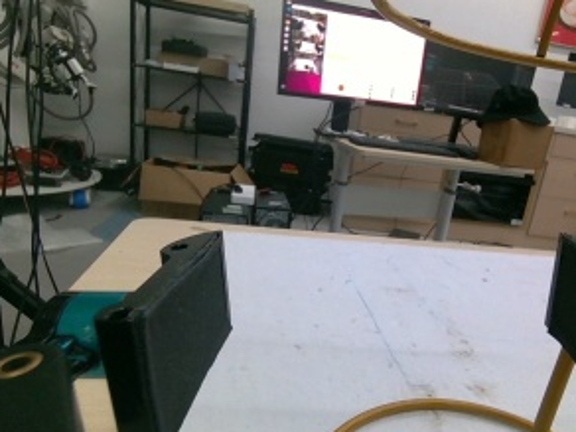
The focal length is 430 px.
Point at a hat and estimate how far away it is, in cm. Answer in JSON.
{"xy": [513, 103], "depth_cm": 170.5}
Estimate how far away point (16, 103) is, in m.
2.359
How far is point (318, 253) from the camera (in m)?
0.442
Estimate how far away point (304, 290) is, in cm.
35.7
